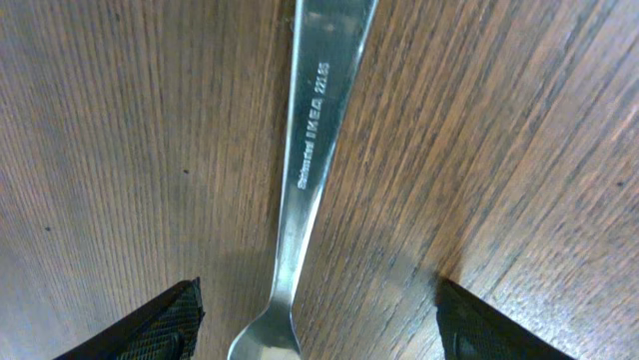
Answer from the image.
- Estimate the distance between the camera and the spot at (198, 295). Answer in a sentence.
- It's 3.8 in away.
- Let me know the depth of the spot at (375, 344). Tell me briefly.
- About 4.5 in.
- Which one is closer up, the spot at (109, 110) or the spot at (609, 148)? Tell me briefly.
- the spot at (609, 148)
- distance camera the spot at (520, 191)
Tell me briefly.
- Looks like 3.0 in.
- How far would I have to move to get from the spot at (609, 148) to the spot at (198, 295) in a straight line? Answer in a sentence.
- It comes to 4.3 in.
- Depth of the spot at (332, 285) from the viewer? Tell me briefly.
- 4.2 in.
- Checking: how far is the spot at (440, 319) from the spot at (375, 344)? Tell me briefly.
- Close to 1.2 in.
